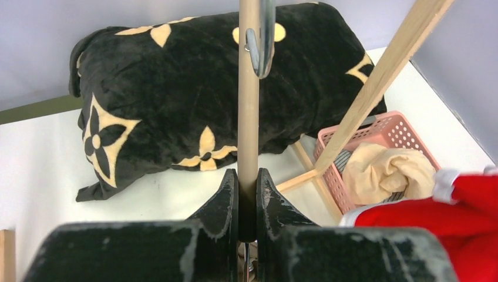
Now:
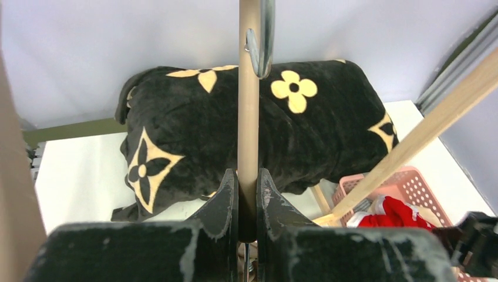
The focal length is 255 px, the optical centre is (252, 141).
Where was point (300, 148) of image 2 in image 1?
[271, 100]
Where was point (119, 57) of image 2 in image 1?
[57, 18]
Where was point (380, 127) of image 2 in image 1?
[360, 69]
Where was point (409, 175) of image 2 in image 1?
[393, 121]
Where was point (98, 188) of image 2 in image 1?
[61, 169]
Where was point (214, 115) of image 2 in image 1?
[170, 71]
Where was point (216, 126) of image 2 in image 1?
[173, 83]
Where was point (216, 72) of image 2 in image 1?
[171, 25]
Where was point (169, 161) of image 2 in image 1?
[124, 127]
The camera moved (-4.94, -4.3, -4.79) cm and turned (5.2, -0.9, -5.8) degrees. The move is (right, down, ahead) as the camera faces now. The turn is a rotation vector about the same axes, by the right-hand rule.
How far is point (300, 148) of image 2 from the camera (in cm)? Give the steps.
Match in image 1: (271, 100)
Lens distortion: small
Corrected for the turn = (271, 100) rotated by (-5.2, 0.9, 5.8) degrees = (278, 126)
Shift in x = 278 - 300 = -22 px
Pixels from centre = 278 - 252 = 26 px
Depth = (focal length · move right - pixels from centre · move ahead) / shift = (255 · (-4.94) - 26 · (-4.79)) / (-22) = (-1259.7 - (-124.54)) / (-22) = -1135.16 / (-22) = 51.6 cm
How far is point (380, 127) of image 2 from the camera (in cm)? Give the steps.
Match in image 1: (360, 69)
Lens distortion: small
Corrected for the turn = (360, 69) rotated by (-5.2, 0.9, 5.8) degrees = (368, 104)
Shift in y = 104 - 127 = -23 px
Pixels from centre = 104 - 141 = -37 px
Depth = (focal length · move down - pixels from centre · move ahead) / shift = (255 · (-4.3) - (-37) · (-4.79)) / (-23) = (-1096.5 - 177.23) / (-23) = -1273.73 / (-23) = 55.4 cm
